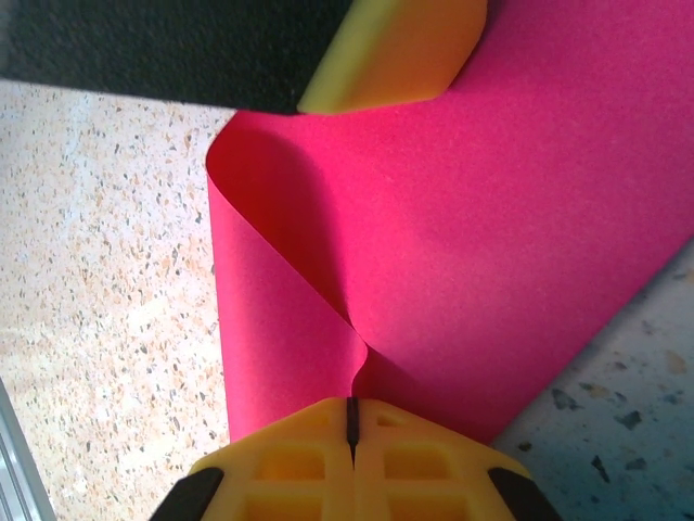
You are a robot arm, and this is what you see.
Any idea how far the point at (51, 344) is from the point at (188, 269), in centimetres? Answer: 12.5 cm
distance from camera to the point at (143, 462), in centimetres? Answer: 16.1 cm
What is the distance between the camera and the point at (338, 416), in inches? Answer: 3.2 in
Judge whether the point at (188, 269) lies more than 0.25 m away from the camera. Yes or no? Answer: no
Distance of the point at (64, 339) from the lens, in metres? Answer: 0.200 m
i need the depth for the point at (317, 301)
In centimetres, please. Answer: 10.2 cm
